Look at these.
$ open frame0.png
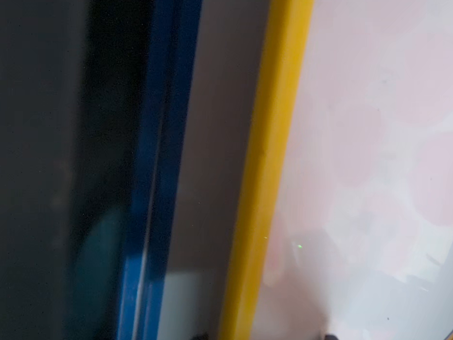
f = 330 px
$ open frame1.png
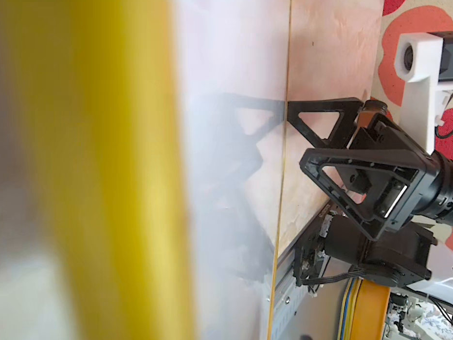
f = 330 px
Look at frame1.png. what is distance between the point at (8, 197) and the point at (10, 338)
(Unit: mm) Straight line: 57 millimetres.
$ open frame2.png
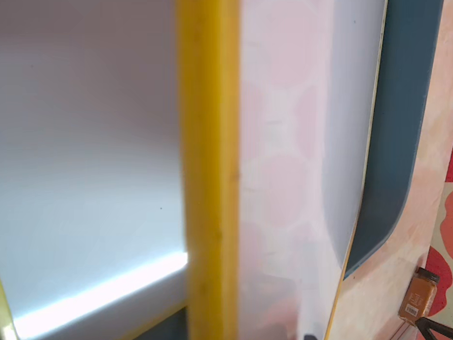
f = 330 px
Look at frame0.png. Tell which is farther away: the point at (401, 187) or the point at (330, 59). The point at (401, 187) is further away.
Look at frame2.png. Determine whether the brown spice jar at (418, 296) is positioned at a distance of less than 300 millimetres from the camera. No
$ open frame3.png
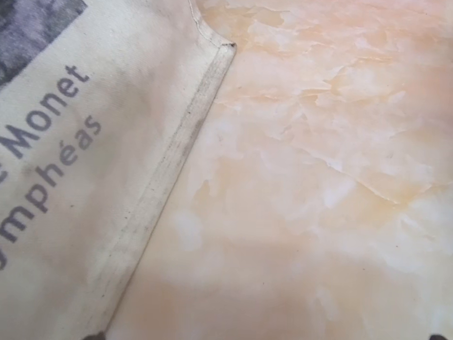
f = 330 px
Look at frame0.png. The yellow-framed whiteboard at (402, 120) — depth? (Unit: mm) It's roughly 82 millimetres from the lens.
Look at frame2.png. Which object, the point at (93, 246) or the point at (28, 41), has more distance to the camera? The point at (93, 246), by depth.
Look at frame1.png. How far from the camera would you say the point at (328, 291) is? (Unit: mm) Its depth is about 645 millimetres.
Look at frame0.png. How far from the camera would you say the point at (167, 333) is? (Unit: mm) 103 millimetres or so.
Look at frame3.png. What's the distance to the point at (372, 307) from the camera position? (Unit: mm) The camera is 148 millimetres from the point at (372, 307).
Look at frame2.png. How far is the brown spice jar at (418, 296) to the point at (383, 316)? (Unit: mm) I'd say 108 millimetres.
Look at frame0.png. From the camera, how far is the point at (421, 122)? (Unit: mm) About 86 millimetres from the camera.
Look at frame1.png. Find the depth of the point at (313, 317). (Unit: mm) It's about 581 millimetres away.
